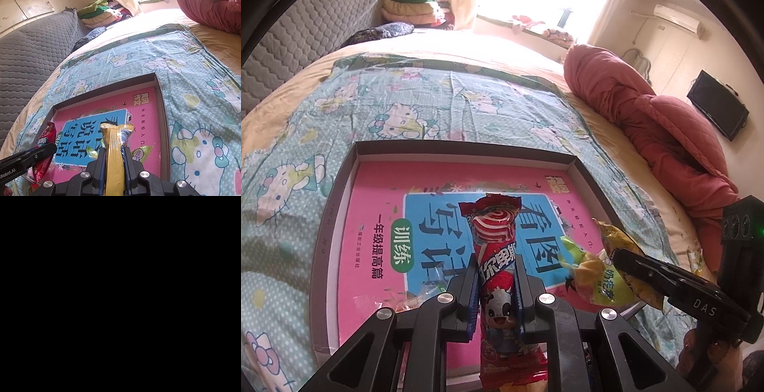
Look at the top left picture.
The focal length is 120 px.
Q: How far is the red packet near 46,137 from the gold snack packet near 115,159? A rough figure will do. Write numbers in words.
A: thirteen centimetres
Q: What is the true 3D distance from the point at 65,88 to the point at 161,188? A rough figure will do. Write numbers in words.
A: forty-eight centimetres
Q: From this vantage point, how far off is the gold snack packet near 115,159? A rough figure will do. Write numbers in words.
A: nine centimetres
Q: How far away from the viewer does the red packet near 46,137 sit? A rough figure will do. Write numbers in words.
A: sixteen centimetres
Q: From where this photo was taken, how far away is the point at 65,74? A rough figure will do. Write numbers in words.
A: fifty-nine centimetres
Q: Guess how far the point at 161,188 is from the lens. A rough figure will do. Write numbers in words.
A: five centimetres
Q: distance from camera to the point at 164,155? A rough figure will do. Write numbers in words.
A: twelve centimetres
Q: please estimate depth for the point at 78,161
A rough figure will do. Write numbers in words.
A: eighteen centimetres
